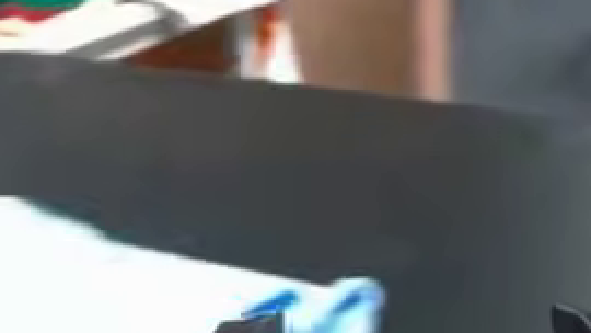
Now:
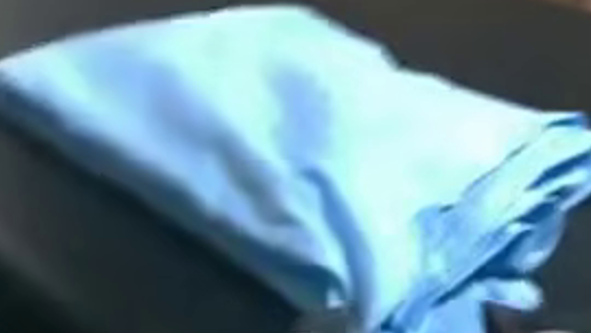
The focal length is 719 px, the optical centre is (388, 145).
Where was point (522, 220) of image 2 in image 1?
out of view
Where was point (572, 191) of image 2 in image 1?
out of view
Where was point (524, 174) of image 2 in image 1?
out of view
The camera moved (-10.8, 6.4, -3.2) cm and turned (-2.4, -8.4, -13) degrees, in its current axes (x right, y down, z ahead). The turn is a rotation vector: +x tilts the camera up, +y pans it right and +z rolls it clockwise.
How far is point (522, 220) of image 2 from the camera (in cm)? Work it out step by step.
Match in image 1: out of view, so can't triangulate
Depth ≈ 29.0 cm
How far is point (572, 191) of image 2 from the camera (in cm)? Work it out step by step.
Match in image 1: out of view, so can't triangulate
Depth ≈ 32.6 cm
